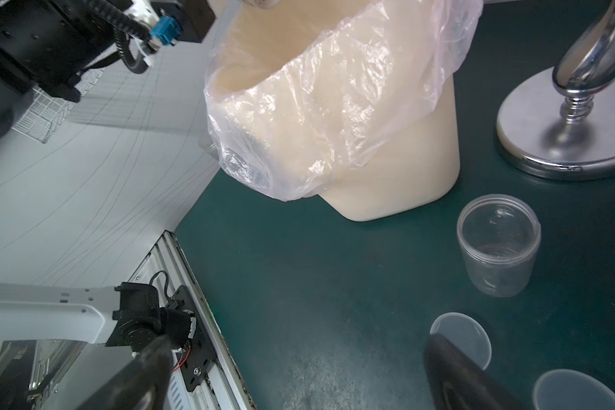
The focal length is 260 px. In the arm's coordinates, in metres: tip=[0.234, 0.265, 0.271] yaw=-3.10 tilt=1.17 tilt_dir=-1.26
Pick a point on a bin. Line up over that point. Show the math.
Bin: at (397, 180)
Spot straight below the gripper: (427, 387)
Gap right in the image ≈ 0.035 m, ignoring height (the point only appears left of the landing spot because of the viewpoint)
Gap up in the image ≈ 0.181 m
Image right, in the arm's axes = (cos(yaw), sin(yaw)) = (cos(-3.10), sin(-3.10)) = (-0.999, -0.042)
Image up, in the arm's axes = (-sin(yaw), cos(yaw)) = (0.042, -0.999)
Move = gap right * image right + gap up * image up = 0.035 * (-0.999, -0.042) + 0.181 * (0.042, -0.999) = (-0.027, -0.182) m
Target = tip + move = (0.234, 0.265) + (-0.027, -0.182) = (0.207, 0.083) m
Length of the move = sqrt((-0.027)^2 + (-0.182)^2) = 0.184 m
Already lined up (within 0.02 m)? 0.184 >= 0.02, so no
